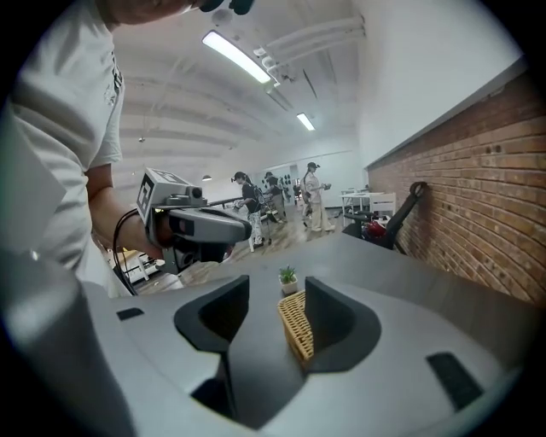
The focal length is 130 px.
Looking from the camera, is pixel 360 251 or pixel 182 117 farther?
pixel 182 117

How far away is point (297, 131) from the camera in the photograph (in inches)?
182.09

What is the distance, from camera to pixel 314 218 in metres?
2.99

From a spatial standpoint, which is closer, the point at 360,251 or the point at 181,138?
the point at 360,251

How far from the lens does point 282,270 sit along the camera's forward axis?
0.40 metres

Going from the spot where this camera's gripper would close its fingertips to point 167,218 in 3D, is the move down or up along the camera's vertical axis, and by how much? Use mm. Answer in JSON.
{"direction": "up", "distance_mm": 46}

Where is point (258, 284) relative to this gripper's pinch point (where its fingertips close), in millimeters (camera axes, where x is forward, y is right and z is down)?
(340, -61, 215)

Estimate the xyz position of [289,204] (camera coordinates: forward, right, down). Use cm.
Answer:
(541.8, 54.4, -40.4)

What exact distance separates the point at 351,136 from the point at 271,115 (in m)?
2.86

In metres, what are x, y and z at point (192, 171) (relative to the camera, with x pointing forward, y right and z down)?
(5.101, -3.862, -1.917)

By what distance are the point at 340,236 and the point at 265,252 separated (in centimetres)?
178.4

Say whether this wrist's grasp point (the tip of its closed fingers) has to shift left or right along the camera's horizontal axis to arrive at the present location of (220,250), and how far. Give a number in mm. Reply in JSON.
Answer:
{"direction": "left", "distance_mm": 75}

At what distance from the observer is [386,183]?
2.05m

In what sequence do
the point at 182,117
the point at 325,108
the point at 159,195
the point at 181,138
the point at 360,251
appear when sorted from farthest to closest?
1. the point at 181,138
2. the point at 325,108
3. the point at 182,117
4. the point at 360,251
5. the point at 159,195

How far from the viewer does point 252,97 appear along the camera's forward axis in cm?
247.1

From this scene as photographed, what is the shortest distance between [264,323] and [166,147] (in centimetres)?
558.4

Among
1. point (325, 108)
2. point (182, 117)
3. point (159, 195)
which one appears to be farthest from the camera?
point (325, 108)

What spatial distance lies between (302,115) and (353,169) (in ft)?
8.66

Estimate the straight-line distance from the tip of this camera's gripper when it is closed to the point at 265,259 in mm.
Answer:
546

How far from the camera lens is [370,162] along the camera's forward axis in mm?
2557

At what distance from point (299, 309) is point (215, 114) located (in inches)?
173.73

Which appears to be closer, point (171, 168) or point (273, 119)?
point (273, 119)

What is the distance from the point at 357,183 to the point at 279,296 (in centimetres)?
492.2

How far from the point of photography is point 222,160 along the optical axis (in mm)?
5079

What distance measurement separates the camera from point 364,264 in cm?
43.7

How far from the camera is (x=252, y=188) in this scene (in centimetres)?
245.5

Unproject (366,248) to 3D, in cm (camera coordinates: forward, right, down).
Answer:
(53.5, 43.2, 16.9)
